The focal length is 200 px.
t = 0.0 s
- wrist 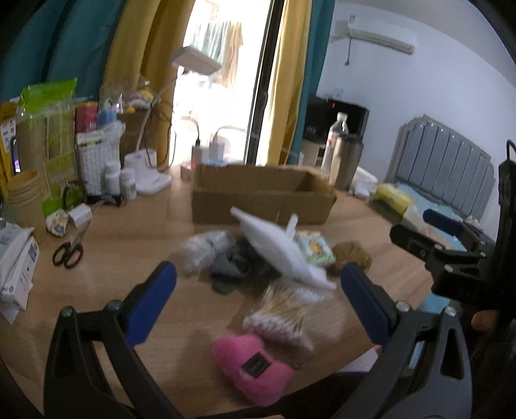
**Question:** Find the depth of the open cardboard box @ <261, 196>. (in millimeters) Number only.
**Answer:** 311

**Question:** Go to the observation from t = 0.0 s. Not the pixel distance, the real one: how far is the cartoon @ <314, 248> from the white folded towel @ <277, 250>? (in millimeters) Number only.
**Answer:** 89

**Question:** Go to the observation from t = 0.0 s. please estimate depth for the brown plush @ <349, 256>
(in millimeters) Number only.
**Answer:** 263

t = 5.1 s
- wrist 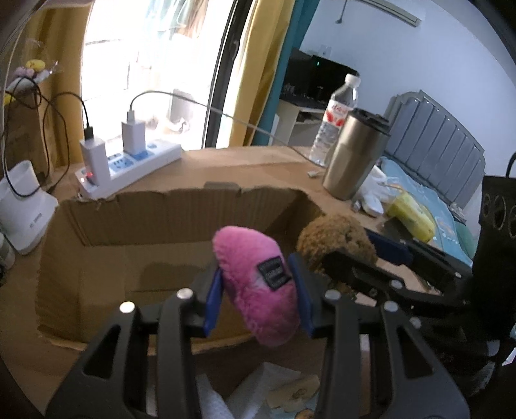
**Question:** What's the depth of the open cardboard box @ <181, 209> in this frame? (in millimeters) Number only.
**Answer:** 177

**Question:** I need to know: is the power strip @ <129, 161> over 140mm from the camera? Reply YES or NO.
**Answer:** YES

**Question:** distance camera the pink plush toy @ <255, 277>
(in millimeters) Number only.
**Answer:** 91

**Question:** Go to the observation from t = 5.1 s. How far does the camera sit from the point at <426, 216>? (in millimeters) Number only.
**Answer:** 308

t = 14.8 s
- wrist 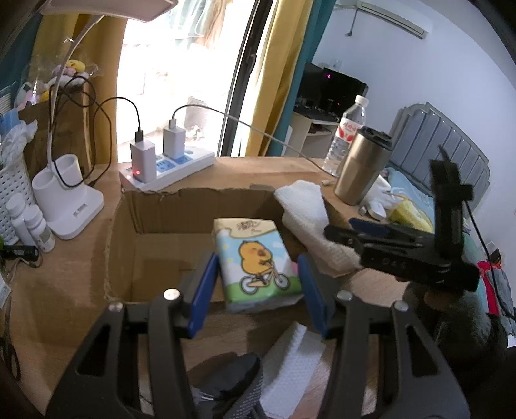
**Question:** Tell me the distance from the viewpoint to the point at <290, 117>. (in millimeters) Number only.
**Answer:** 1078

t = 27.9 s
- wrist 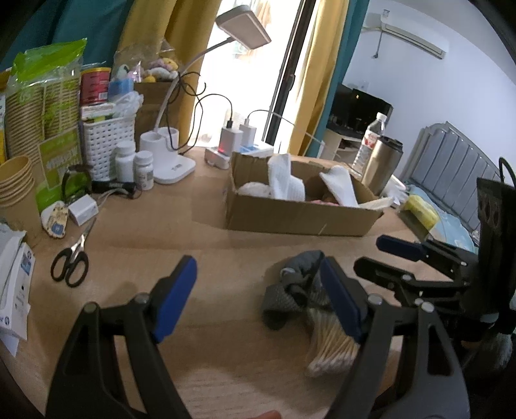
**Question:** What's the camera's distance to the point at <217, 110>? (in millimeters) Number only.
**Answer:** 1890

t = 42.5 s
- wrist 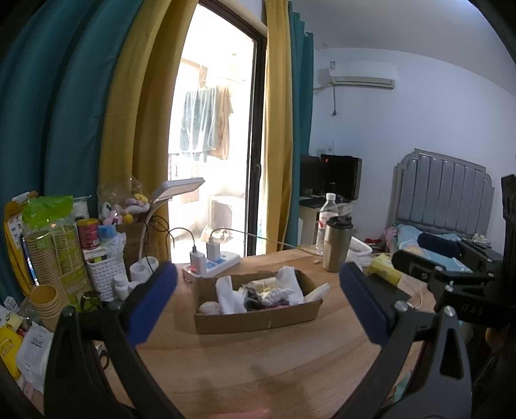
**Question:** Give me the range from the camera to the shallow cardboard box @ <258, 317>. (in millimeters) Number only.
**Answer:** 329

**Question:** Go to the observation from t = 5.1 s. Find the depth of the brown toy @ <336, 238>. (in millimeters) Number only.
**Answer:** 124

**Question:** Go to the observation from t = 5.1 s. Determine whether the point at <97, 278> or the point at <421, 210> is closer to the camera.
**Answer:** point at <97, 278>

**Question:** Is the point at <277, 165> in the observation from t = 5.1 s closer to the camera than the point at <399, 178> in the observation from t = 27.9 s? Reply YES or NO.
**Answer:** YES

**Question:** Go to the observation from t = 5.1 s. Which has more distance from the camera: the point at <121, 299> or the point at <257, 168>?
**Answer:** point at <257, 168>

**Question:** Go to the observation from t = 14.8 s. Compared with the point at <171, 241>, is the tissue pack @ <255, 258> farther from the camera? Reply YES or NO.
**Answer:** NO

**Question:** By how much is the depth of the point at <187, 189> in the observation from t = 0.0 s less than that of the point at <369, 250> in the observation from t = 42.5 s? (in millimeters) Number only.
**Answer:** 206

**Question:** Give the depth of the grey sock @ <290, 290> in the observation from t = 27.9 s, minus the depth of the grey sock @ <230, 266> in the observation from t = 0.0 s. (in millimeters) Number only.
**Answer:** -37

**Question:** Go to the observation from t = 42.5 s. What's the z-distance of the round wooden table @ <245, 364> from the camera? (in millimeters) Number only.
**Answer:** 264

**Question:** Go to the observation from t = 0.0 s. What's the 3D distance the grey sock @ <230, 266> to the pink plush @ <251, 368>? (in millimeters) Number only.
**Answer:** 123

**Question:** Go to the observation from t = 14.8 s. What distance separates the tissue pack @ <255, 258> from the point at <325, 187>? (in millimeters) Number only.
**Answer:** 369

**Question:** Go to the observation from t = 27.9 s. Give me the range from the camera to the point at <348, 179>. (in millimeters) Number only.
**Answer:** 353

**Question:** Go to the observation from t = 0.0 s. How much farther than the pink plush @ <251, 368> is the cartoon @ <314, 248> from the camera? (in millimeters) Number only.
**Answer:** 151

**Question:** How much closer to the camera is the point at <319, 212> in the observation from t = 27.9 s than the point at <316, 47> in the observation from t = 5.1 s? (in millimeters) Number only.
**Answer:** 1104

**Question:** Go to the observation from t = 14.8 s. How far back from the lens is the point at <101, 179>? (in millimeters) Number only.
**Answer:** 277

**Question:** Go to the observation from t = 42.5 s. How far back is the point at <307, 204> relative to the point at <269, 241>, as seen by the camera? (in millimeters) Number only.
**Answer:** 270

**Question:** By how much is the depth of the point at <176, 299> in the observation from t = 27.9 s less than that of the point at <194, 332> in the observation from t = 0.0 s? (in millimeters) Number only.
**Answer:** 82

